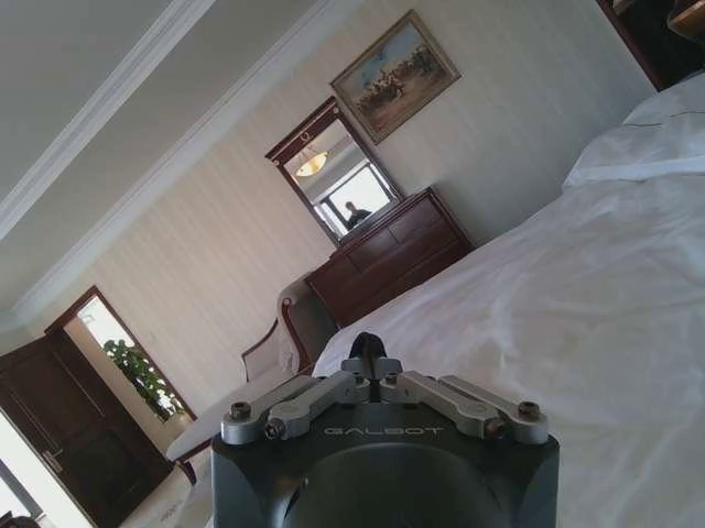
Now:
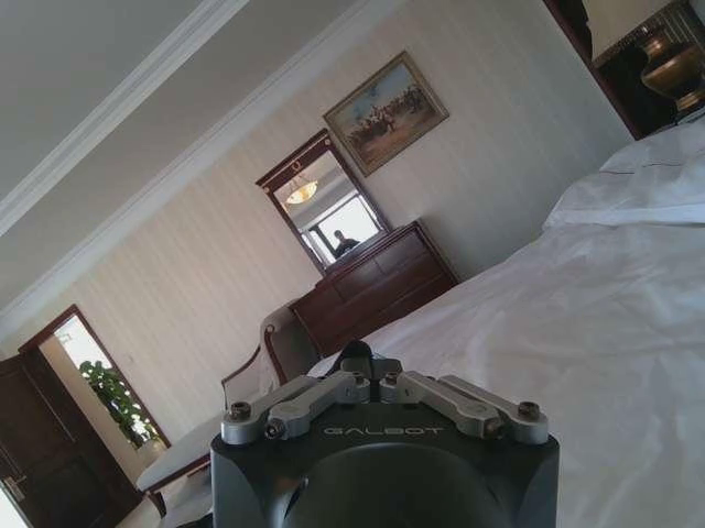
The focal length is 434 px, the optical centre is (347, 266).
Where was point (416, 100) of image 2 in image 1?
[426, 62]
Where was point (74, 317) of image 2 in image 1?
[95, 298]
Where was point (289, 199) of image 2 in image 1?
[299, 172]
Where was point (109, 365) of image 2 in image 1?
[132, 343]
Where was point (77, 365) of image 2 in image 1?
[101, 344]
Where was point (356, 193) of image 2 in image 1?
[367, 161]
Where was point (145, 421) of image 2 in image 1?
[170, 396]
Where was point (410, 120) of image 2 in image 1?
[420, 83]
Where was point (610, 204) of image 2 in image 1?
[636, 157]
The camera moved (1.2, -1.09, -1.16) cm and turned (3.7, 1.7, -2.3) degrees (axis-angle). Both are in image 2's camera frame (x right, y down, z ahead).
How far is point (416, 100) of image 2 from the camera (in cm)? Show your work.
Same point in image 1: (426, 62)
Lens distortion: small
With the camera's turn undone = (426, 62) rotated by (-3.7, -1.7, 2.3) degrees = (418, 99)
Disparity in x = 418 - 416 = 2 px, too small to triangulate
Depth by eye ≈ 328.5 cm
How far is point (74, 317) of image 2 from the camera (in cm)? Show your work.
Same point in image 1: (95, 298)
Lens distortion: small
With the camera's turn undone = (95, 298) rotated by (-3.7, -1.7, 2.3) degrees = (74, 316)
Disparity in y = 316 - 317 = -1 px, too small to triangulate
Depth by eye ≈ 428.9 cm
